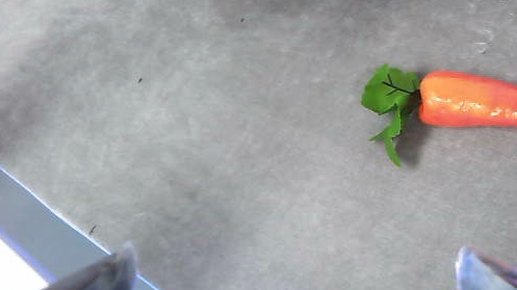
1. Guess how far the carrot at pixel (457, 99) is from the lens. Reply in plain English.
Measured from the camera, the carrot at pixel (457, 99) is 330 mm away.
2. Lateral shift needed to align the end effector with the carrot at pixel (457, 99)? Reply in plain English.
Measured left/right from the fingertips, the carrot at pixel (457, 99) sits 110 mm to the right.
